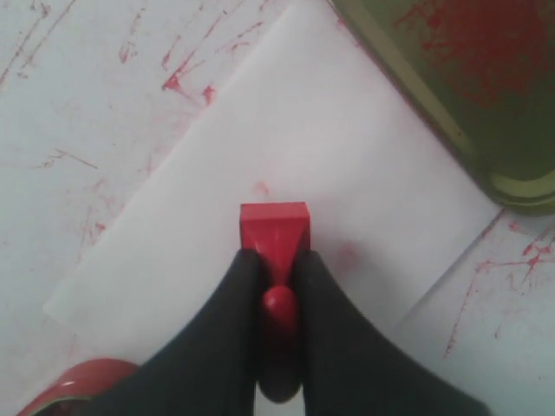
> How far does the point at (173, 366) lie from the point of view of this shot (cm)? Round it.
Somewhere near 7 centimetres.
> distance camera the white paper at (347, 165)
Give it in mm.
I'd estimate 154 millimetres.
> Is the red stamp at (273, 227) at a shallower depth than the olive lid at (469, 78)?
Yes
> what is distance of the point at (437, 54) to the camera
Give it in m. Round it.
It's about 0.15 metres away.
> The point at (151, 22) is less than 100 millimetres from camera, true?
No
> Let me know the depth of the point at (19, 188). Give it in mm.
Maybe 150 millimetres.
